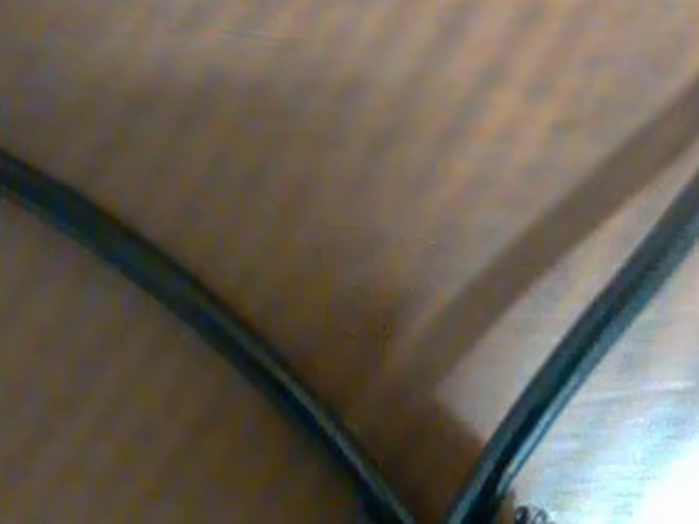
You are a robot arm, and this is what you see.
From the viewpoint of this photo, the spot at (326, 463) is 9.6 centimetres away.
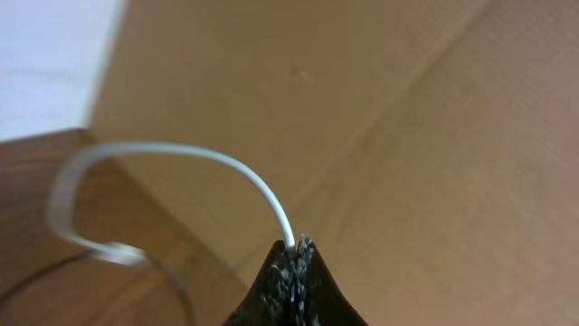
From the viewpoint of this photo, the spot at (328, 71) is 38.8 centimetres away.
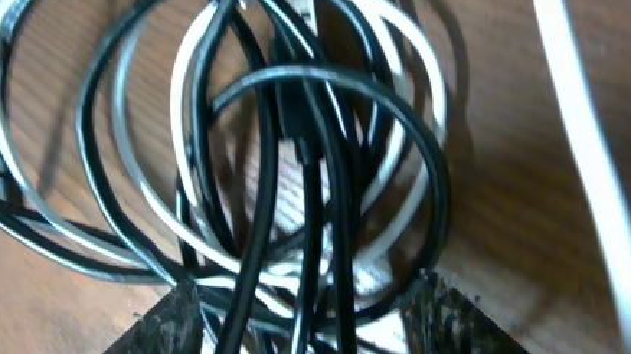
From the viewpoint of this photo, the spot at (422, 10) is 11.3 centimetres away.
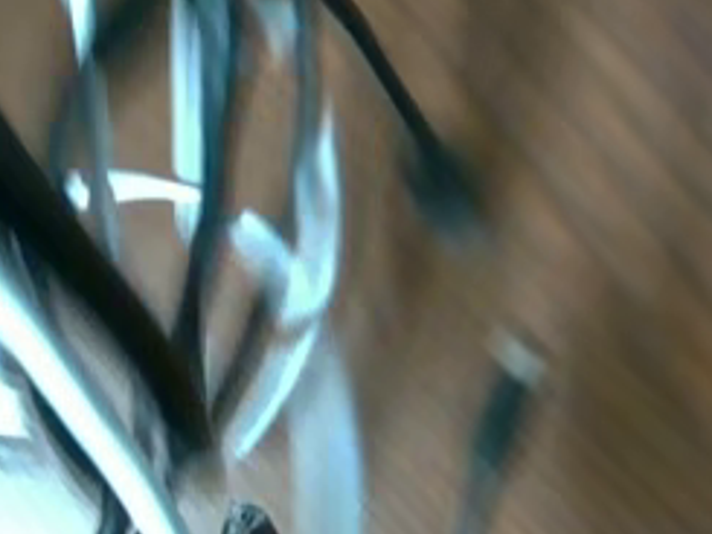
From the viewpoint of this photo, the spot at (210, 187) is 23.0 centimetres away.
